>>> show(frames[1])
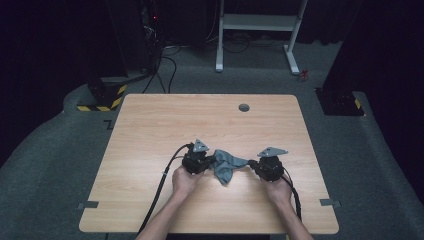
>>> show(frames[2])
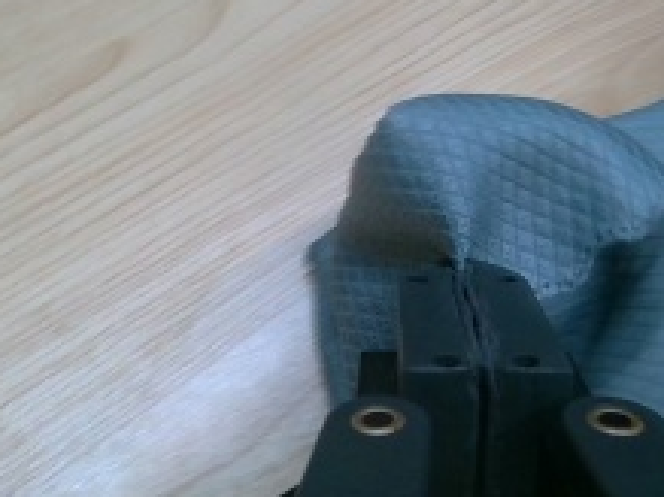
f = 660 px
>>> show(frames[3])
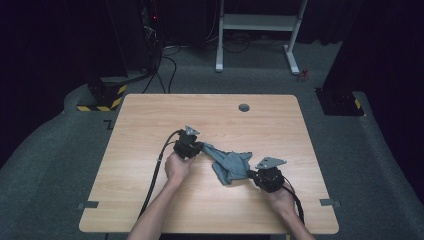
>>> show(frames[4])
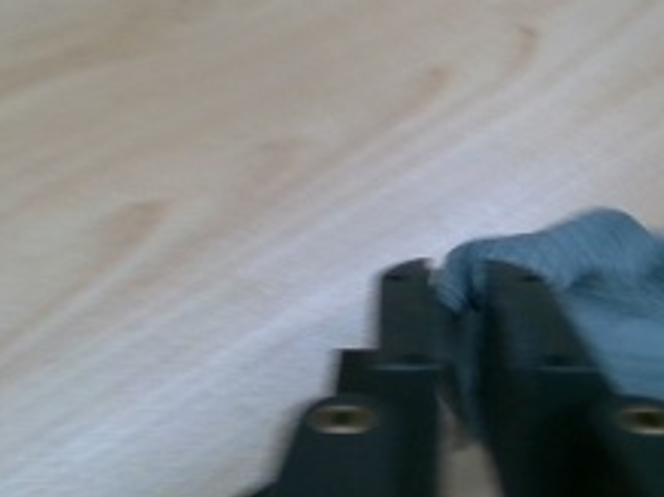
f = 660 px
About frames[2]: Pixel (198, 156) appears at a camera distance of 0.170 m.
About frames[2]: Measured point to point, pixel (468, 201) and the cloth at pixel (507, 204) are 0.008 m apart.
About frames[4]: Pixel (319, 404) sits 0.073 m from the camera.
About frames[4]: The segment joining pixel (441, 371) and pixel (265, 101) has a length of 0.117 m.
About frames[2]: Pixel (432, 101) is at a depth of 0.113 m.
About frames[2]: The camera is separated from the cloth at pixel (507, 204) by 0.111 m.
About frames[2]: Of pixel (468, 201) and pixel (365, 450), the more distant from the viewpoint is pixel (468, 201).
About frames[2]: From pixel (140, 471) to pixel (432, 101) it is 0.087 m.
